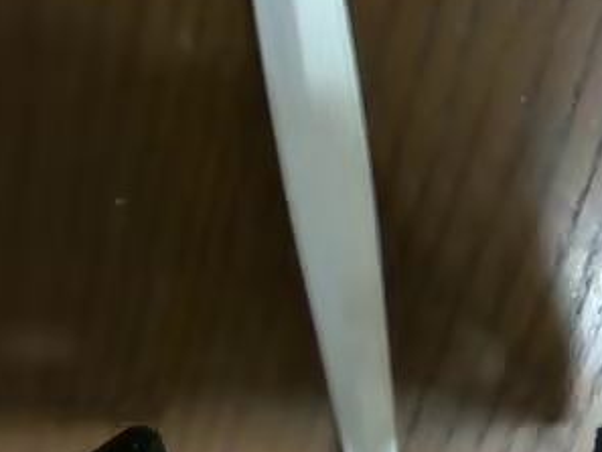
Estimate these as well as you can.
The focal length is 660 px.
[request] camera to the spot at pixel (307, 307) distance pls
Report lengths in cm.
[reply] That's 9.9 centimeters.
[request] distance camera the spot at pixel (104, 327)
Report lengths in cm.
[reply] Around 10.5 centimeters.
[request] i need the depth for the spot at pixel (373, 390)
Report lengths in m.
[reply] Close to 0.103 meters.
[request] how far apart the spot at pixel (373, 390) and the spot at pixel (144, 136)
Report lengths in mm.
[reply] approx 51 millimeters
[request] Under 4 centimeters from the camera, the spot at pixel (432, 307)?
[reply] No.
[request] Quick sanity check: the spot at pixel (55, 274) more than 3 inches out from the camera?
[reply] Yes.
